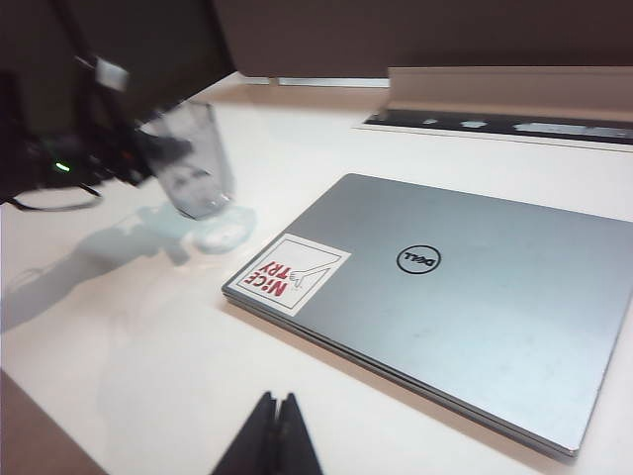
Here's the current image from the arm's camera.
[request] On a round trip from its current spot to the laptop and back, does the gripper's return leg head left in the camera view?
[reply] yes
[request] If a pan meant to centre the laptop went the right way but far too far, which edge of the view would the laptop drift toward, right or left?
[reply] left
